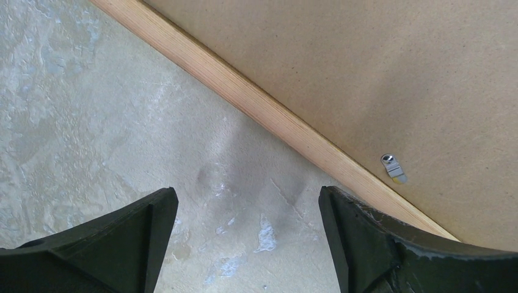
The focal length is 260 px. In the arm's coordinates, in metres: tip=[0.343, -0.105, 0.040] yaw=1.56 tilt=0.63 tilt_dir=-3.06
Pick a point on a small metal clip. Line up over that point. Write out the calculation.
Small metal clip: at (389, 161)
Going straight down, the gripper lands at: (253, 179)
Gap right in the picture ~ 0.083 m
Gap up in the picture ~ 0.016 m
Picture right, in the arm's axes = (cos(yaw), sin(yaw)) = (cos(1.56), sin(1.56)) = (0.011, 1.000)
Picture up, in the arm's axes = (-sin(yaw), cos(yaw)) = (-1.000, 0.011)
Move = gap right * picture right + gap up * picture up = 0.083 * (0.011, 1.000) + 0.016 * (-1.000, 0.011) = (-0.015, 0.083) m
Target = tip + move = (0.343, -0.105) + (-0.015, 0.083) = (0.328, -0.022) m
Length of the move = sqrt((-0.015)**2 + 0.083**2) = 0.084 m
Lined up before the move (within 0.02 m)? 0.084 >= 0.02, so no
